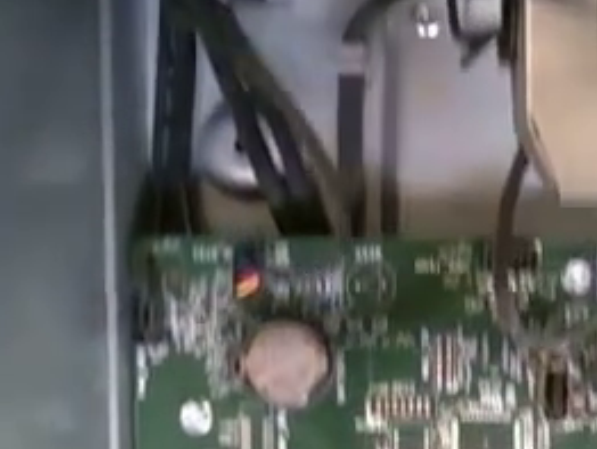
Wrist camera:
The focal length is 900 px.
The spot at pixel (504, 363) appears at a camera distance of 0.214 m.
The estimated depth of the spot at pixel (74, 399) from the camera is 0.205 m.
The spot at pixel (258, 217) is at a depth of 0.243 m.
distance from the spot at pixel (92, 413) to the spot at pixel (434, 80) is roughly 0.117 m
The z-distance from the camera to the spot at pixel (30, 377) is 0.184 m.
